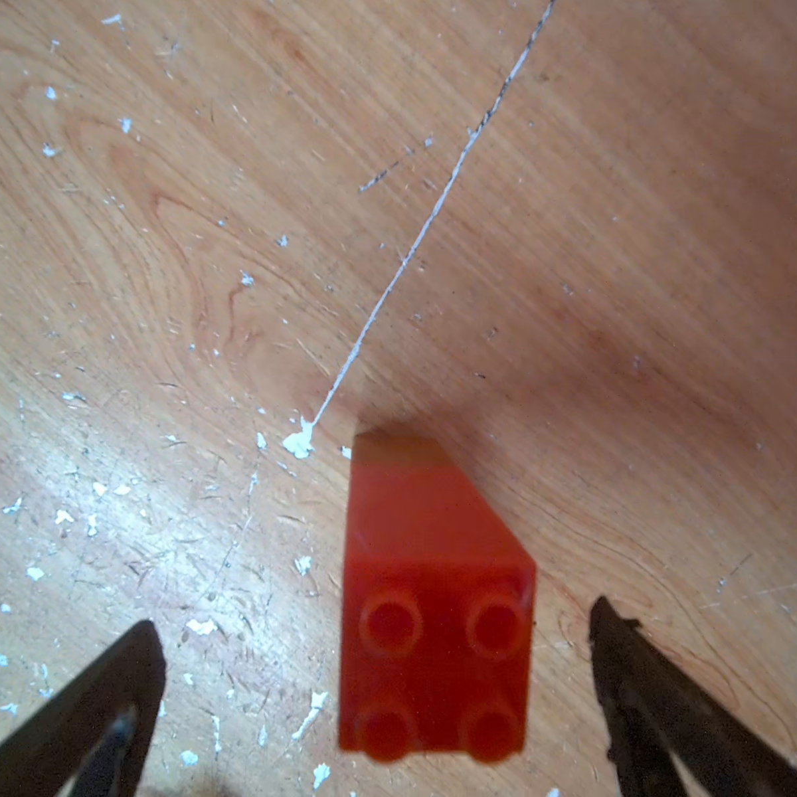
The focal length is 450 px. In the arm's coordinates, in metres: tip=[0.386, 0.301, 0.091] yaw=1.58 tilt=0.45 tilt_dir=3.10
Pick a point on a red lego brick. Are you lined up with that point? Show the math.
Red lego brick: at (438, 621)
Where the gripper would land: (380, 643)
Error right in the image ≈ 0.008 m
Error up in the image ≈ 0.016 m
Image right, in the arm's axes = (cos(yaw), sin(yaw)) = (cos(1.58), sin(1.58)) = (-0.009, 1.000)
Image up, in the arm's axes = (-sin(yaw), cos(yaw)) = (-1.000, -0.009)
Move = error right × image right + error up × image up = 0.008 × (-0.009, 1.000) + 0.016 × (-1.000, -0.009) = (-0.016, 0.008) m
Goal = tip + move = (0.386, 0.301) + (-0.016, 0.008) = (0.370, 0.309) m
Length of the move = √((-0.016)² + 0.008²) = 0.018 m
Lined up (within 0.02 m)? 0.018 < 0.02, so yes
